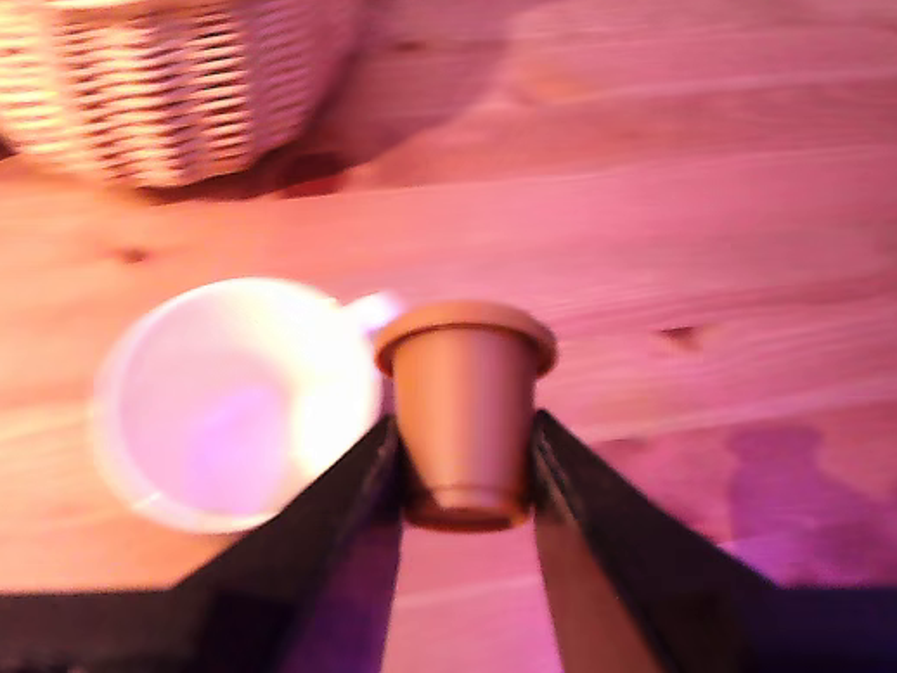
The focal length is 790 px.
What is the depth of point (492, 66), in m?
0.444
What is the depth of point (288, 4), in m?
0.314
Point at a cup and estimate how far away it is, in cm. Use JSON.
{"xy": [225, 400], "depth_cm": 31.3}
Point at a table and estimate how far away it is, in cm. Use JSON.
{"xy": [738, 189], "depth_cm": 40.7}
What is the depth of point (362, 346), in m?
0.257
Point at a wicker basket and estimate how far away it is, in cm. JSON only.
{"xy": [134, 35], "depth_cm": 28.6}
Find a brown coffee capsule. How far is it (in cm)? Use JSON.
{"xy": [463, 403], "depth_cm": 11.5}
